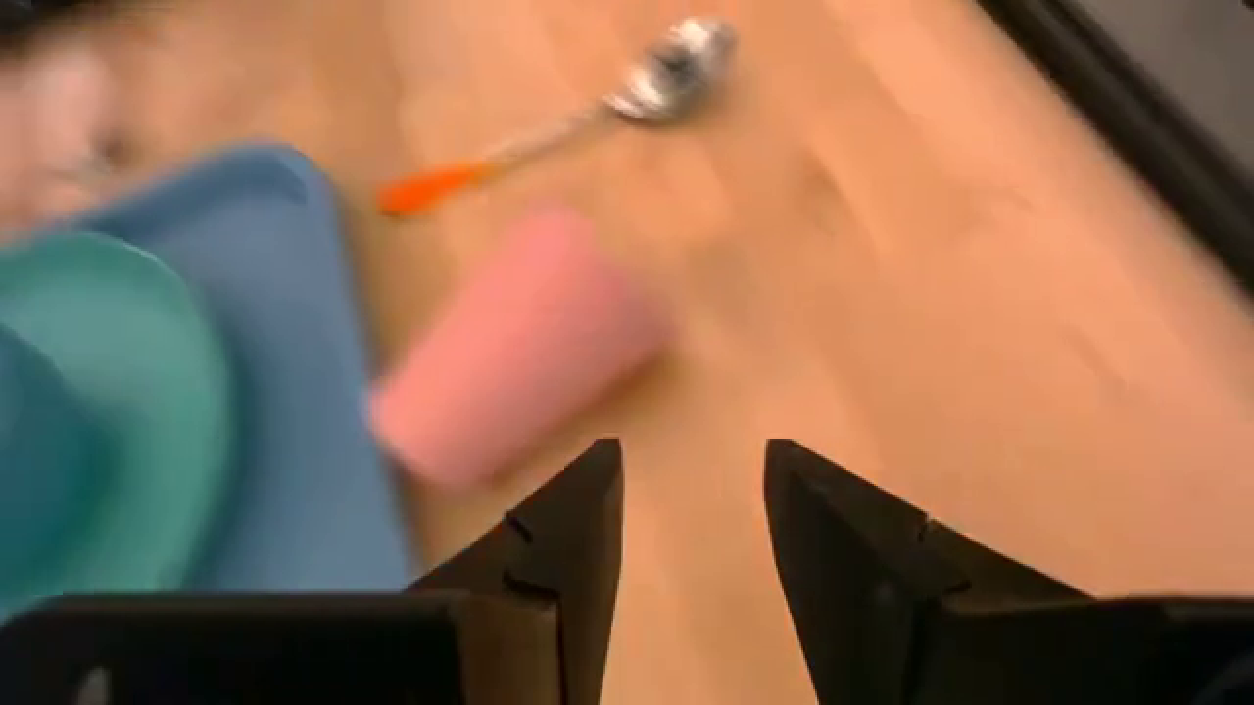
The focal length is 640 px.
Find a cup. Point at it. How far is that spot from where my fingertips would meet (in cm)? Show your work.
Where the fingertips would meet: at (691, 463), depth ≈ 10.9 cm
Cup: at (551, 326), depth ≈ 25.2 cm
Forward = object depth − fingertip depth = 25.2 − 10.9 = 14.3 cm
Right of the fingertips ≈ -4.1 cm
Down from the fingertips ≈ -3.0 cm
Straight-line distance = √(forward² + right² + down²) = √(14.3² + (-4.1)² + (-3.0)²) = 15.2 cm
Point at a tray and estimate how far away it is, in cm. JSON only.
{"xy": [238, 218], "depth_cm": 34.9}
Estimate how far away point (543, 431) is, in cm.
27.0
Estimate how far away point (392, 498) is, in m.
0.274
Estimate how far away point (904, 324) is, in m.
0.269
